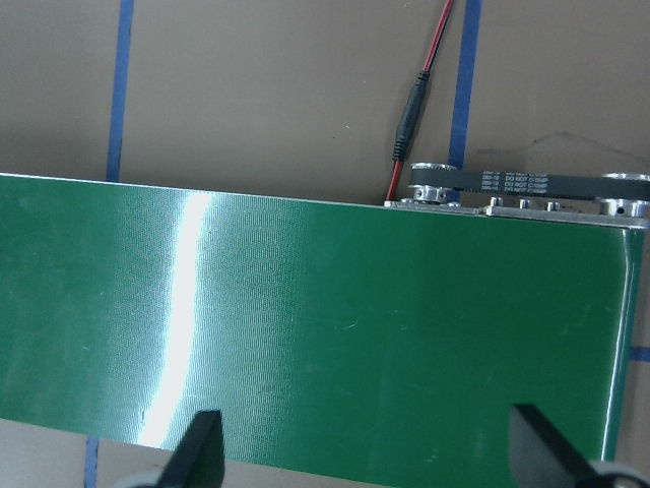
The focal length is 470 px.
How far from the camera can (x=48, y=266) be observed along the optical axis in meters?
0.286

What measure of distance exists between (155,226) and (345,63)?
16.4 cm

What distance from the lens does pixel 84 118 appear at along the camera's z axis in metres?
0.346

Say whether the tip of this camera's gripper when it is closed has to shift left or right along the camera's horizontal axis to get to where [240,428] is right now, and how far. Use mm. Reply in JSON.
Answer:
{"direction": "left", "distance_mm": 63}

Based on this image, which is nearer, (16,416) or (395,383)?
(395,383)

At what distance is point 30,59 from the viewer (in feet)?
1.150

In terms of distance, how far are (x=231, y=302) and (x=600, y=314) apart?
0.199 metres

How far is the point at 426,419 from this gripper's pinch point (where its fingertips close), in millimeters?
111

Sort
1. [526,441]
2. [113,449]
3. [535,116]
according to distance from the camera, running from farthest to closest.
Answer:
[113,449] > [535,116] > [526,441]

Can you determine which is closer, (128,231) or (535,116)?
(128,231)

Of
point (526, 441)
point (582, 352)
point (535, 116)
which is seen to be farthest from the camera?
point (535, 116)

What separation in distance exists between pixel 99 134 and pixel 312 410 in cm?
24.9

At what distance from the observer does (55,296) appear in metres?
0.286

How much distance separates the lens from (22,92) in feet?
1.157

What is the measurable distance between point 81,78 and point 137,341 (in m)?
0.203

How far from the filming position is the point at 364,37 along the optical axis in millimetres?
315

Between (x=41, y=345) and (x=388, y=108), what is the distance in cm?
26.6

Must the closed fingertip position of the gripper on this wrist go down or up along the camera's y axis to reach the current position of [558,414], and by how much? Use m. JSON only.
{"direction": "down", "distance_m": 0.031}

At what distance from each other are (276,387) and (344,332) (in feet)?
0.167

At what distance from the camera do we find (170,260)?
276mm

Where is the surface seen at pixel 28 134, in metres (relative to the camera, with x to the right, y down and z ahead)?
(-0.228, -0.080, 0.353)

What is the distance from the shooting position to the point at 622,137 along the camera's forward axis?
294 mm

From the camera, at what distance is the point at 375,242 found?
0.845 ft

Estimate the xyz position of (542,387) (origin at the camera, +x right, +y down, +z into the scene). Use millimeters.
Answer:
(111, 77, 247)

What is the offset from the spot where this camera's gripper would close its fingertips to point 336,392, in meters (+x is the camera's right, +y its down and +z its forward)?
(-0.008, 0.025, 0.104)

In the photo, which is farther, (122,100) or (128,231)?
(122,100)

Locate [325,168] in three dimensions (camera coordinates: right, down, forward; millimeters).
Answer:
(-4, -50, 322)
